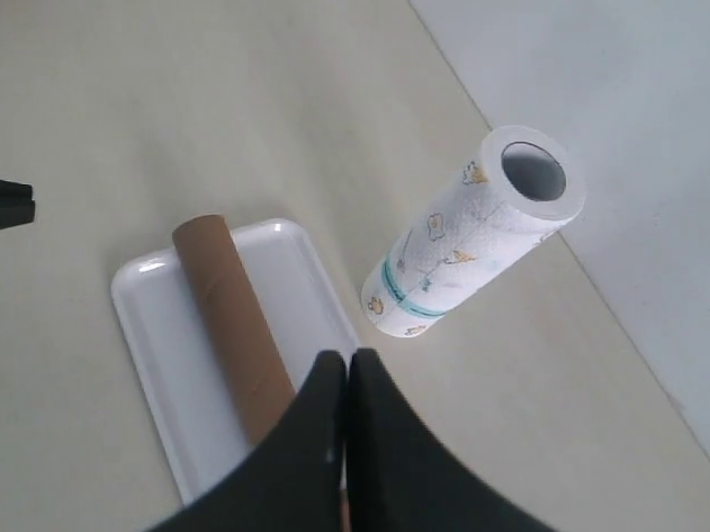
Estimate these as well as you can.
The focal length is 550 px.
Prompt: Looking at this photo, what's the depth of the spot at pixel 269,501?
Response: Roughly 0.066 meters

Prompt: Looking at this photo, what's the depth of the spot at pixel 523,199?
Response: Roughly 0.362 meters

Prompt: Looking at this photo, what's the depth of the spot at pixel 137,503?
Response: Roughly 0.445 meters

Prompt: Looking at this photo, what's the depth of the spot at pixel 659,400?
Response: Roughly 0.629 meters

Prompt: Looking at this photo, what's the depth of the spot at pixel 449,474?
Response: Roughly 0.074 meters

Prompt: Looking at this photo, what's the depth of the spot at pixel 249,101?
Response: Roughly 0.634 meters

